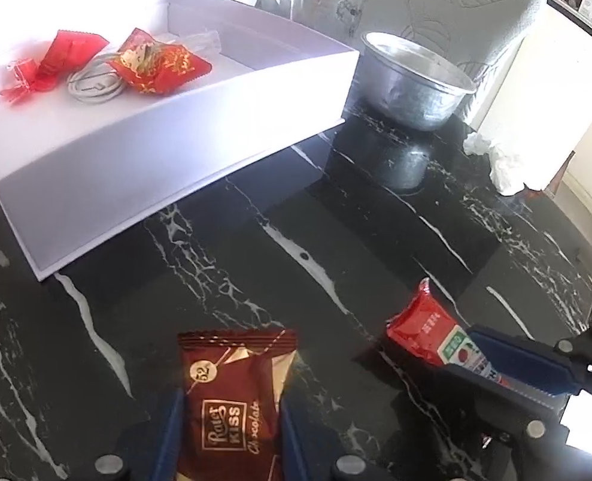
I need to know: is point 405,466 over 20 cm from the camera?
no

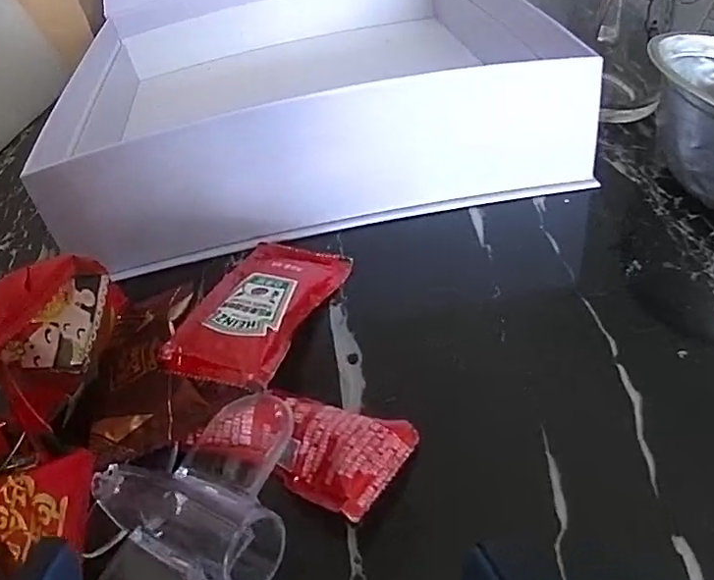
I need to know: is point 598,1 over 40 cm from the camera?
no

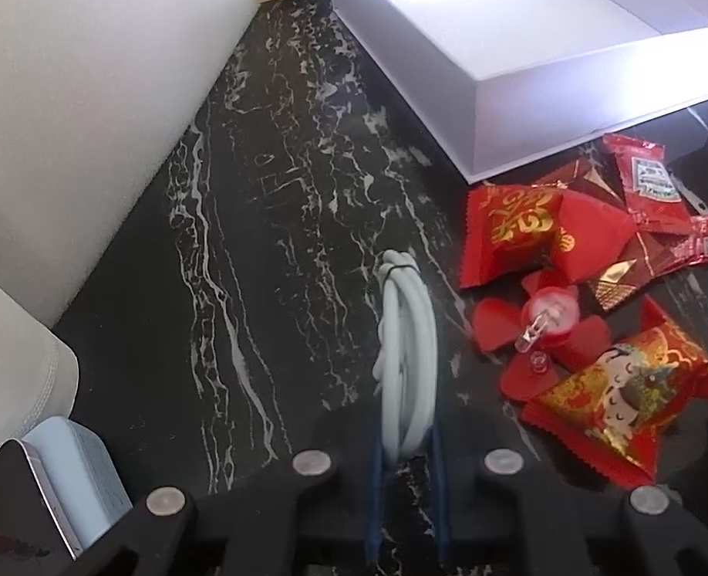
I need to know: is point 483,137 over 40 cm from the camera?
no

